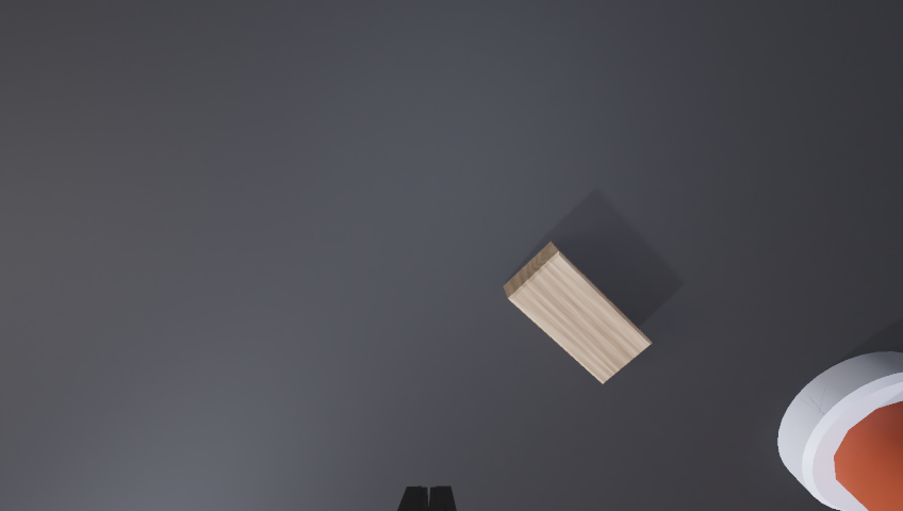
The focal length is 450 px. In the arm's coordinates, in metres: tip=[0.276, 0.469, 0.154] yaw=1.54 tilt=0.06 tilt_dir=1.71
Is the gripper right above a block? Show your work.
Block: pixel (575, 313)
Going straight down, the gripper lands at: (431, 303)
Offset right in the picture ≈ 0.064 m
Offset up in the picture ≈ -0.001 m
Picture right, in the arm's axes = (cos(yaw), sin(yaw)) = (cos(1.54), sin(1.54)) = (0.031, 1.000)
Picture up, in the arm's axes = (-sin(yaw), cos(yaw)) = (-1.000, 0.031)
Move = offset right · picture right + offset up · picture up = 0.064 · (0.031, 1.000) + (-0.001) · (-1.000, 0.031) = (0.003, 0.064) m
New position = tip + move = (0.276, 0.469) + (0.003, 0.064) = (0.279, 0.533) m
Length of the move = √(0.003² + 0.064²) = 0.064 m
Lined up (within 0.02 m)? 0.064 ≥ 0.02, so no
